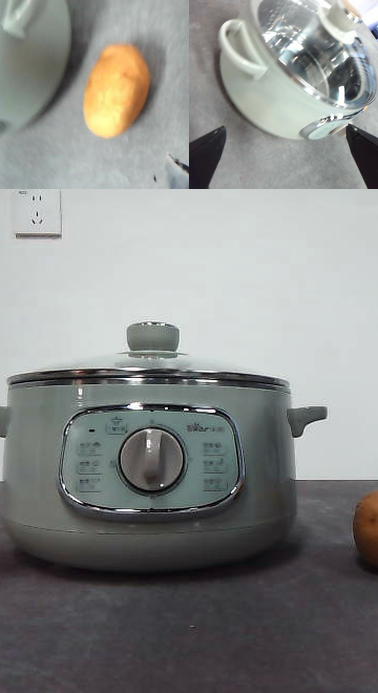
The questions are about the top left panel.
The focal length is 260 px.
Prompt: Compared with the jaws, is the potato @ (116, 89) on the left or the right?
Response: Right

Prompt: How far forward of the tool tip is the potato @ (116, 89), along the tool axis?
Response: Approximately 0.110 metres

